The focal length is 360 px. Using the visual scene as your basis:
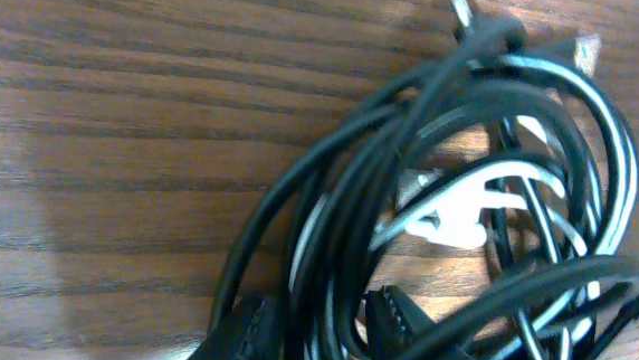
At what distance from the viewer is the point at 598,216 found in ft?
0.367

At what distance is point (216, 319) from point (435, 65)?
0.089 m

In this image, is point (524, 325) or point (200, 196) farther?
point (524, 325)

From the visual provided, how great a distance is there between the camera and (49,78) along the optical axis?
7.3 cm

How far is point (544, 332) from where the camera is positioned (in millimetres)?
113

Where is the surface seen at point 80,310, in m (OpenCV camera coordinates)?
(-0.055, 0.030, 0.082)

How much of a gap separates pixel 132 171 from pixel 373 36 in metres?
0.070

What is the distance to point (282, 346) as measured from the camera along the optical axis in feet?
0.296

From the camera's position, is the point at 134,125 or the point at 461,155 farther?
the point at 461,155

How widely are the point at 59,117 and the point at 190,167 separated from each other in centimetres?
2.8

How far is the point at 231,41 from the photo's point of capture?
8.5 cm

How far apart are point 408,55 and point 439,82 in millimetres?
15

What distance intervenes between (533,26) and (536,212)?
61 millimetres

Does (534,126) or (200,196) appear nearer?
(200,196)

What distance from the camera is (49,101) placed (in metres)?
0.074

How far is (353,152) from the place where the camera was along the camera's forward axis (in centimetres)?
9.7

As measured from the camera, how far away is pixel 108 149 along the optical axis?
0.079 metres

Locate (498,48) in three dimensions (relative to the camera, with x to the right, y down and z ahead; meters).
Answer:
(0.052, -0.038, 0.105)

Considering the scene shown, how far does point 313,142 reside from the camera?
0.096 m

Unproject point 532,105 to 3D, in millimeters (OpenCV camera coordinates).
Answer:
(60, -21, 102)

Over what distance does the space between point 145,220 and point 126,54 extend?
0.037m
